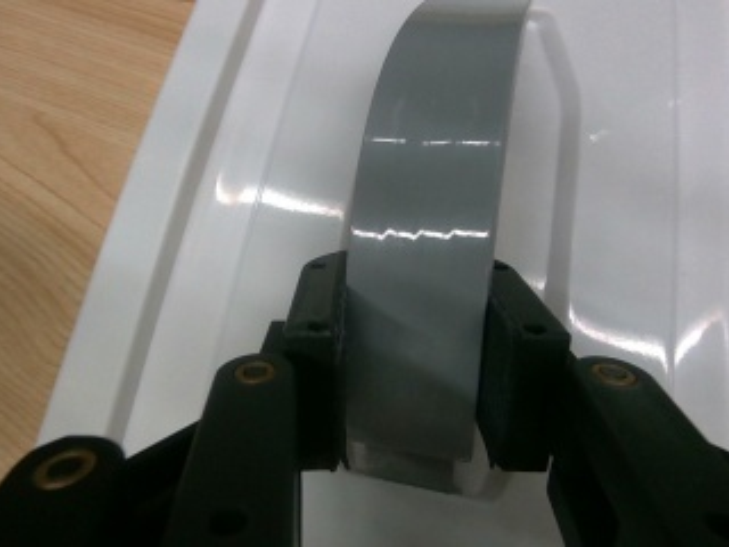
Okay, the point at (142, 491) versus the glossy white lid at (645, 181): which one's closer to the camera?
The point at (142, 491), I think.
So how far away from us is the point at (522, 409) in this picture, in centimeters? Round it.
It's 8 centimeters away.
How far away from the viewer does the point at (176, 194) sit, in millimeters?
It's roughly 138 millimeters from the lens.
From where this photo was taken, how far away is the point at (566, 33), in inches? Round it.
Roughly 6 inches.
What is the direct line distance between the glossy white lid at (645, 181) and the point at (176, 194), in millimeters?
It comes to 128 millimeters.
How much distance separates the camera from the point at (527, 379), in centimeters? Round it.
It's about 7 centimeters away.
